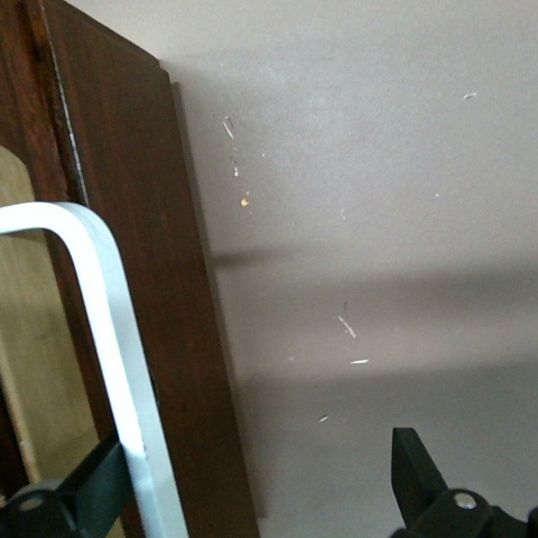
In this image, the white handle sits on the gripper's left.
